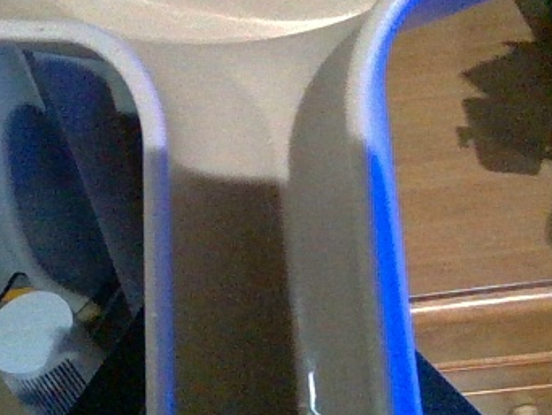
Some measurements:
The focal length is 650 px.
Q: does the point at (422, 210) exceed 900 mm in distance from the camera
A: no
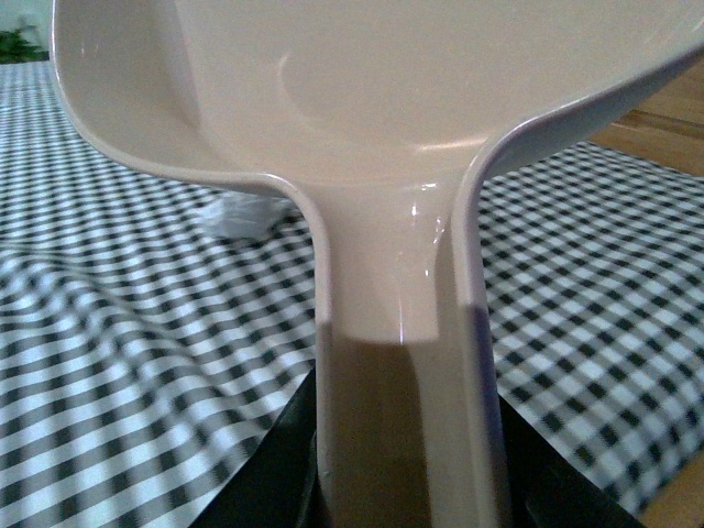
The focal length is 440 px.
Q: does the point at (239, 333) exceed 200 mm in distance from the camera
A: yes
